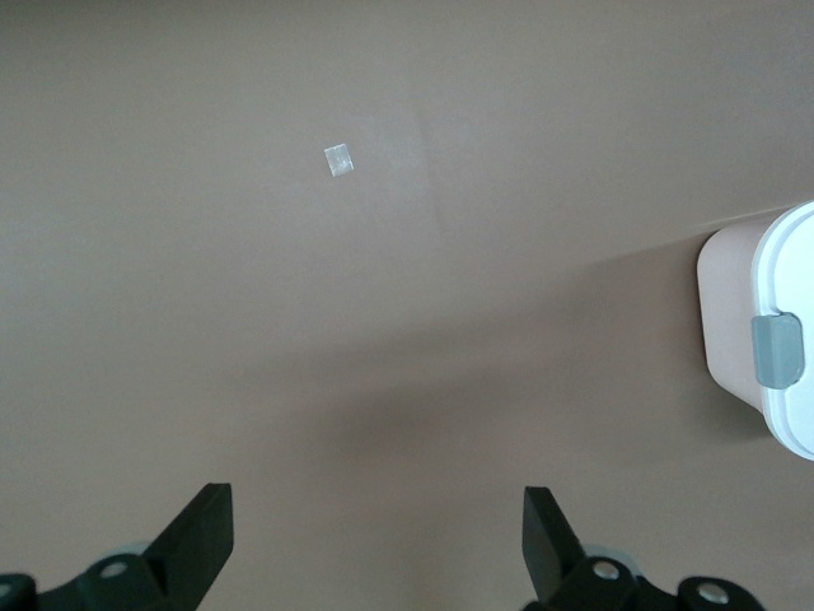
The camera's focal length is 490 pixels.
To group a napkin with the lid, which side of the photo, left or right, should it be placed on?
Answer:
right
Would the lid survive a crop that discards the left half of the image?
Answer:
yes
